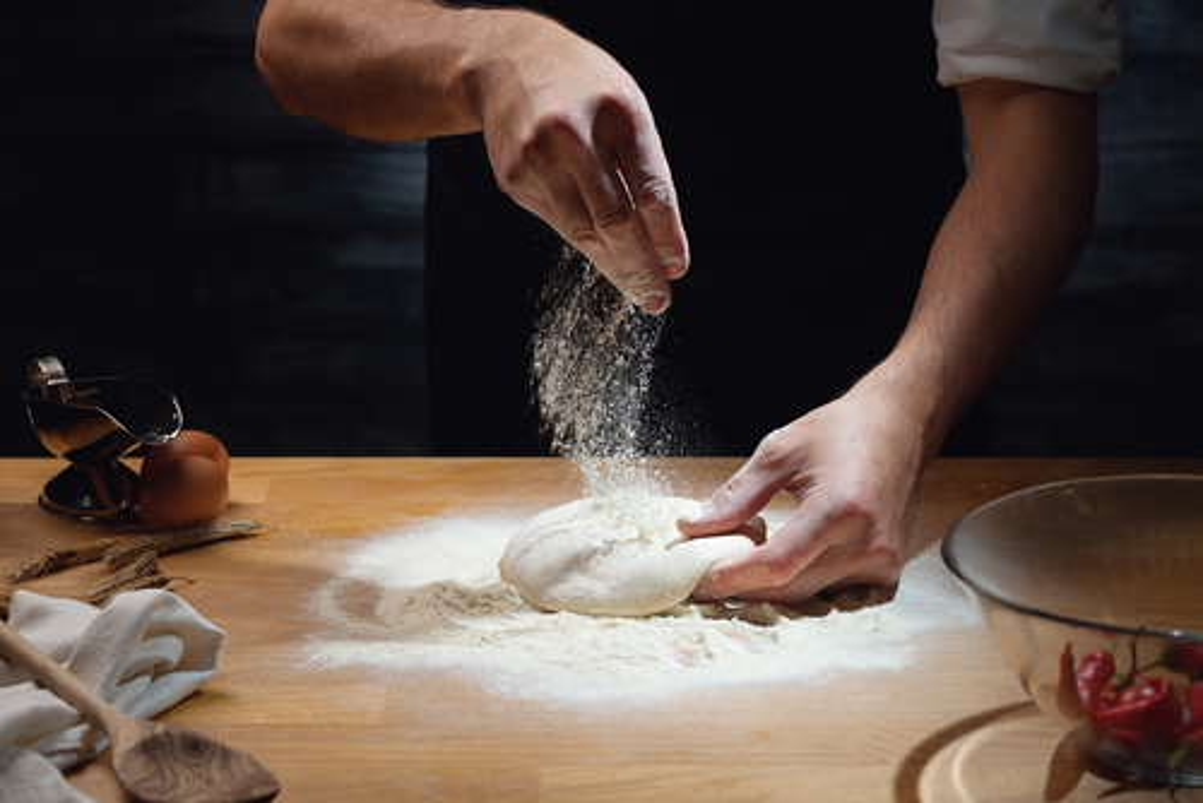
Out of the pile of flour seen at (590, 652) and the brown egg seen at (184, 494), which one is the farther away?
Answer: The farther one is the brown egg.
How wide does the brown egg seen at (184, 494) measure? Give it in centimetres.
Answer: Just about 4.3 centimetres.
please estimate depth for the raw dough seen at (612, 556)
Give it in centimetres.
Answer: Estimated at 86.8 centimetres.
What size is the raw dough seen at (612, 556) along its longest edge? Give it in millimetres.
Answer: Probably 142 millimetres.
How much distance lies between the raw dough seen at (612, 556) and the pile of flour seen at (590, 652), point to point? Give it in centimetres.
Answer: Best guess: 8.0 centimetres.
